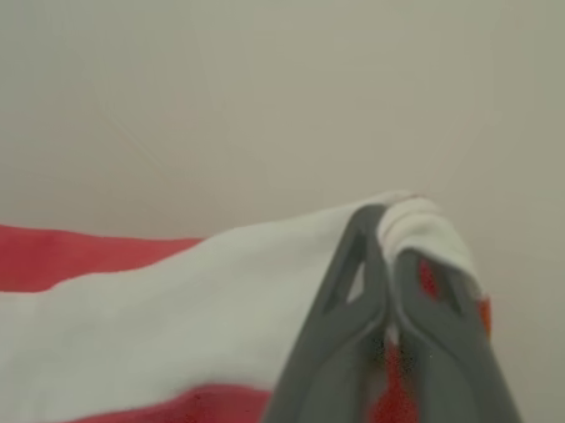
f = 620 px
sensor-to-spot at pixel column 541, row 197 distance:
23 cm
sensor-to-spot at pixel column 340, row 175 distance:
26 cm
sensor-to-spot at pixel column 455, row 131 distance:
24 cm
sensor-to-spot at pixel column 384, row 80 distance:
24 cm
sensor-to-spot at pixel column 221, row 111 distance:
28 cm
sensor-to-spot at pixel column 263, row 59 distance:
26 cm
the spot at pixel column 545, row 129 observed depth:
22 cm
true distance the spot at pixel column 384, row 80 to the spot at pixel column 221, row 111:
7 cm
